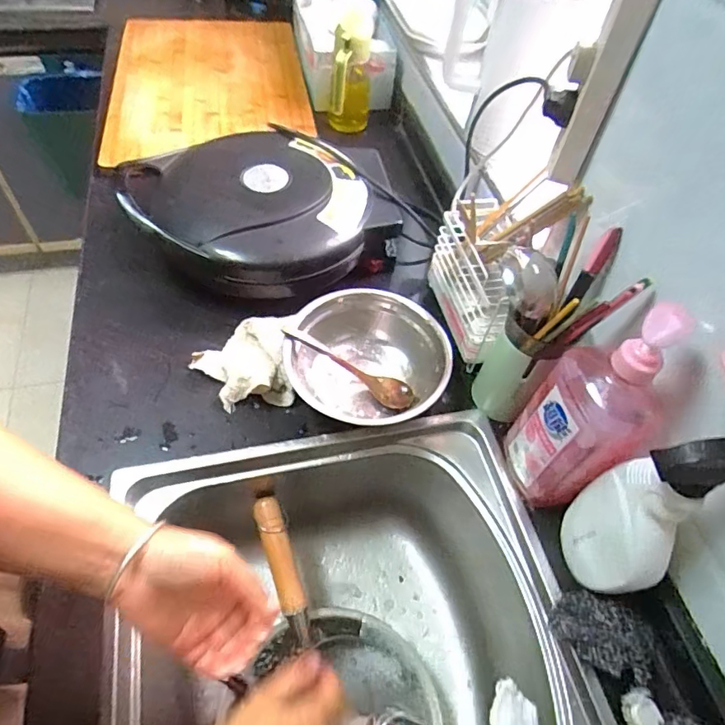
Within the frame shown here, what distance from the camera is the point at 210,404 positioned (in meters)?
0.60

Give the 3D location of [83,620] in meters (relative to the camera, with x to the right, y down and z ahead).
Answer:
(-0.258, 0.239, 0.473)

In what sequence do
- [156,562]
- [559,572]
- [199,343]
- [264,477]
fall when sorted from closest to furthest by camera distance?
1. [156,562]
2. [559,572]
3. [264,477]
4. [199,343]

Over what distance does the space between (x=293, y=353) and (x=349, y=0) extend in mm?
899

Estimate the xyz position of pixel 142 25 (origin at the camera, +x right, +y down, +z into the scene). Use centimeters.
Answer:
(-48.6, -74.2, 112.7)

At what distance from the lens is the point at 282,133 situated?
78.4cm

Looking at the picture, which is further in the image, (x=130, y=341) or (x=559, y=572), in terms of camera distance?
(x=130, y=341)

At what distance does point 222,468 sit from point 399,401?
215mm

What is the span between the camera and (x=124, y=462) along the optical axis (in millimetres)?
559

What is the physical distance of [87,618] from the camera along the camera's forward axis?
18.70 inches

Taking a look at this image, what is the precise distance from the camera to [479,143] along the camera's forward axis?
0.71 meters

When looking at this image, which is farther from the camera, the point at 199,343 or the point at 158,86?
the point at 158,86

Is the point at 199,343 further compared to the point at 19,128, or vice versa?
the point at 19,128

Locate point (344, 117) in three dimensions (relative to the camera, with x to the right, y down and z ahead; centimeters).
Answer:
(-3.4, -46.6, 97.2)

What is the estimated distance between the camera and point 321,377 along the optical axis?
643 mm

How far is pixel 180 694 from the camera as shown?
0.55 m

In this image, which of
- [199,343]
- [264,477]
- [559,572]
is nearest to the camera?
[559,572]

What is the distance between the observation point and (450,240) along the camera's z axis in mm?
662

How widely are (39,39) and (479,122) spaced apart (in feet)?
3.80

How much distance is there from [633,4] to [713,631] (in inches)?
20.63

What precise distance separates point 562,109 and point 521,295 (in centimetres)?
19.5

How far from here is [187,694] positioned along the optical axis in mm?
548

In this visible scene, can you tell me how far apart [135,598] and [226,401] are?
273mm
